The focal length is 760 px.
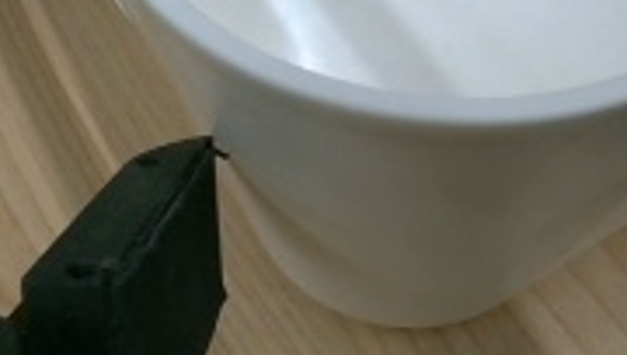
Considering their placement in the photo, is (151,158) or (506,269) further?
(506,269)

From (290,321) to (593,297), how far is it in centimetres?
6.1

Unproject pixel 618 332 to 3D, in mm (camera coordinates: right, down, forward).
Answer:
(60, 31, 146)

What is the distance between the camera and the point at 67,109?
179mm

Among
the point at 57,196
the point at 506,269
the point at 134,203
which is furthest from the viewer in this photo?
the point at 57,196

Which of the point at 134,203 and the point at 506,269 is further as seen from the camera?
the point at 506,269

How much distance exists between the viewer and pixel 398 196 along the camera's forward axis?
0.079 metres

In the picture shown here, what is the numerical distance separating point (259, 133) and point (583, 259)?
97 mm

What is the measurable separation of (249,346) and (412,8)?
8.9 centimetres

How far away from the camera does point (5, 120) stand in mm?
179

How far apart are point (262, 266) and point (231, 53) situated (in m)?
0.093

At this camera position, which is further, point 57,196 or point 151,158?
point 57,196

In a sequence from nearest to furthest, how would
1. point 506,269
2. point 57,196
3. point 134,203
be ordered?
point 134,203 < point 506,269 < point 57,196

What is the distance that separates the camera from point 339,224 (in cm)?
9.1

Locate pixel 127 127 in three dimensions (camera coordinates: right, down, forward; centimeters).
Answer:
(-4.2, -1.2, 17.6)

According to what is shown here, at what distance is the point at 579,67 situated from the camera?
0.570 ft

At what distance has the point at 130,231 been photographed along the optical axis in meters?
0.075

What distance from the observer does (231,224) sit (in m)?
0.162

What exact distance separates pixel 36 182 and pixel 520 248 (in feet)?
0.370

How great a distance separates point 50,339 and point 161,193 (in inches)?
0.81

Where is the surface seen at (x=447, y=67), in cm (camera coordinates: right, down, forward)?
(3.2, -2.6, 17.6)

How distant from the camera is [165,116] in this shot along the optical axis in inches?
6.94

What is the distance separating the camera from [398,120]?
65mm
